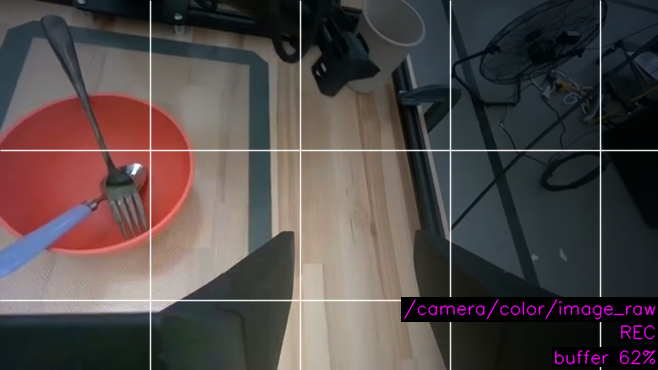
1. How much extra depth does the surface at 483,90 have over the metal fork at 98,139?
156.9 cm
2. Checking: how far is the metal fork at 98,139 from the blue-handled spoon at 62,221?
8.0 cm
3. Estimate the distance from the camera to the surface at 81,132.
31.3 cm
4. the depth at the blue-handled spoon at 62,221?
25.9 cm
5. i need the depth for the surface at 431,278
9.2 cm
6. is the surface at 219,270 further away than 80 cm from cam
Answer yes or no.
No
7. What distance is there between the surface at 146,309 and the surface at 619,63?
325.3 cm
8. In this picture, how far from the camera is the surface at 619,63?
238.7 cm
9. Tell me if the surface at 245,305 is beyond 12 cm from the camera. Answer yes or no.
No
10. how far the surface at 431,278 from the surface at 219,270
29.0 cm
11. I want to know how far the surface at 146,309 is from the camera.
30.8 cm
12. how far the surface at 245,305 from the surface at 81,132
34.3 cm
